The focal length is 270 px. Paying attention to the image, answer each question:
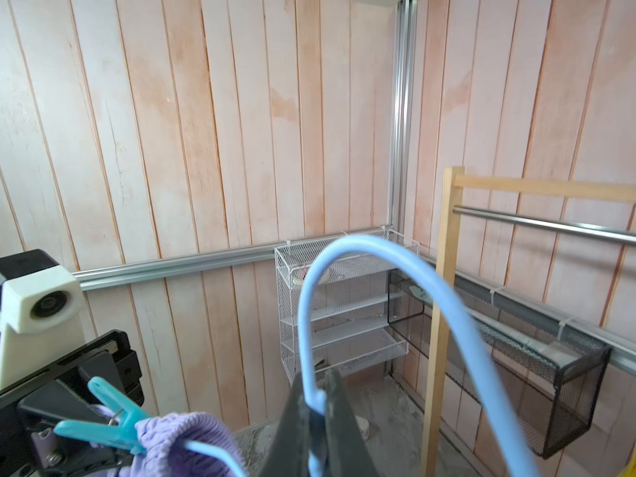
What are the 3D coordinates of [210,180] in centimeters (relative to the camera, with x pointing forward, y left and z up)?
(56.7, 23.0, 11.5)

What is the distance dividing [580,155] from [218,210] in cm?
64.6

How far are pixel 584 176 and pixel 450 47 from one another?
1.154ft

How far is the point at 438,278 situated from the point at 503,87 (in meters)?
0.58

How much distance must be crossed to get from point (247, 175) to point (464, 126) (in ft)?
1.55

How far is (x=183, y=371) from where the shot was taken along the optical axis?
632 mm

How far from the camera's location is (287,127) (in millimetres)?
603

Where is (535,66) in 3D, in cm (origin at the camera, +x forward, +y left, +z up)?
(43.0, -35.6, 26.3)

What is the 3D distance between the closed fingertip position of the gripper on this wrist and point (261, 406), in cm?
75.7

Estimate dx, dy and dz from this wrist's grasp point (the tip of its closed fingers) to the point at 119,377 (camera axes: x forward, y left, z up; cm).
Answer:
(10.2, 14.7, -4.6)

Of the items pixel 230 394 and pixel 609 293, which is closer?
pixel 609 293

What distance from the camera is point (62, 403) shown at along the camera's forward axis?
16.0cm

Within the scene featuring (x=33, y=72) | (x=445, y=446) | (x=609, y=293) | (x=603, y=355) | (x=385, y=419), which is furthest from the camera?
(x=385, y=419)

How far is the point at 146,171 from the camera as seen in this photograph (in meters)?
0.52

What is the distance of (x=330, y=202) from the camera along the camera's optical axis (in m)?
0.69

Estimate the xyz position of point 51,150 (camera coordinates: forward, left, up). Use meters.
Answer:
(0.458, 0.460, 0.141)

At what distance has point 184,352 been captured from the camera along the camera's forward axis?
24.52 inches

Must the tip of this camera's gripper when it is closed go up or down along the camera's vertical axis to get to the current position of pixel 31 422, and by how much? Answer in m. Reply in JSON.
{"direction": "down", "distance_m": 0.053}

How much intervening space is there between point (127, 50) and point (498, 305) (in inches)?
31.18

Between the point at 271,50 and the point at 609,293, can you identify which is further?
the point at 271,50

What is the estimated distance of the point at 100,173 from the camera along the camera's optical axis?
0.49m

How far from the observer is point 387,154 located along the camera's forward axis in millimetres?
718

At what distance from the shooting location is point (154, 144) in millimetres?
515

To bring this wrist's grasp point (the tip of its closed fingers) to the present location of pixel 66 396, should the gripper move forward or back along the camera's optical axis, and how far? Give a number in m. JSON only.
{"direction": "forward", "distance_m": 0.067}

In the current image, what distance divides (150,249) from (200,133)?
24.5 cm

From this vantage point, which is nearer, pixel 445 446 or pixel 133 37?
pixel 133 37

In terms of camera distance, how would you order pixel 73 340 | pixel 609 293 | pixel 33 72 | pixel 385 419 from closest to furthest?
pixel 73 340 < pixel 609 293 < pixel 33 72 < pixel 385 419
